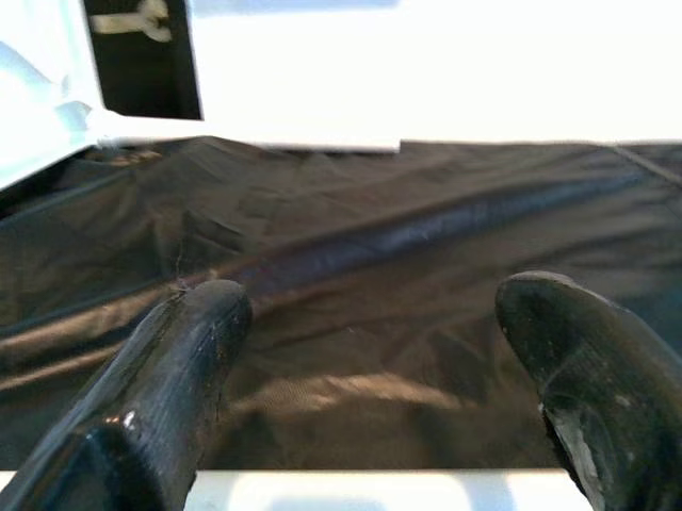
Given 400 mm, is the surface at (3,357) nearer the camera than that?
Yes
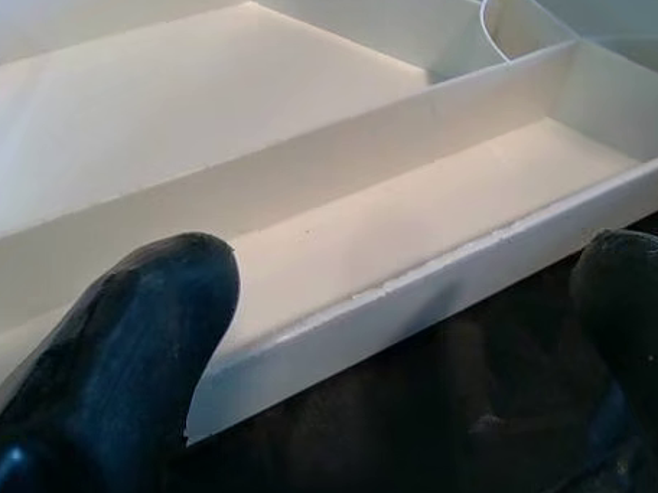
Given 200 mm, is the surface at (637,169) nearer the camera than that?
Yes
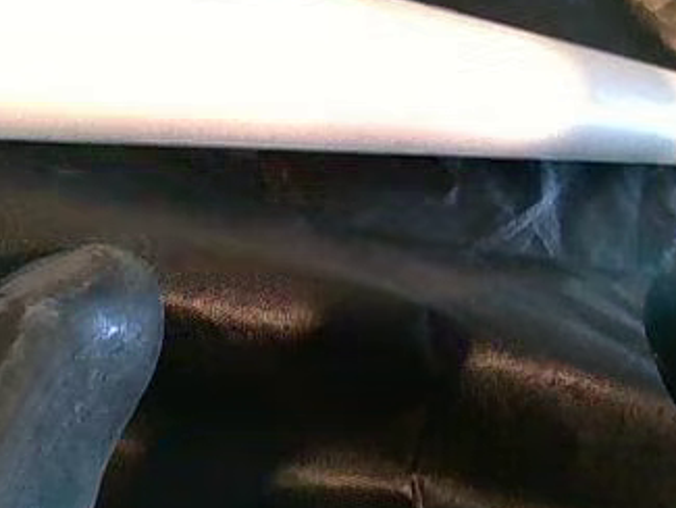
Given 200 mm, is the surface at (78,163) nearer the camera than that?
Yes
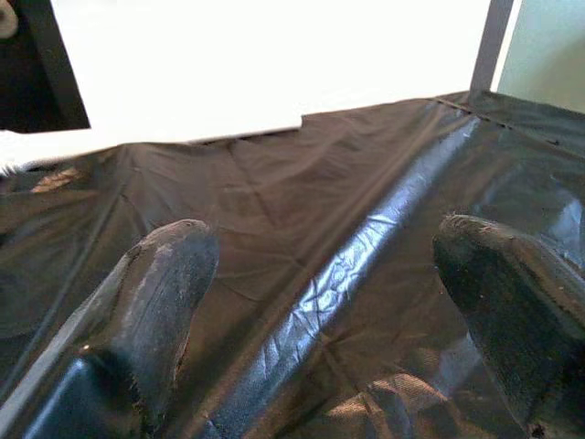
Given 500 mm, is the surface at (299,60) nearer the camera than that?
No
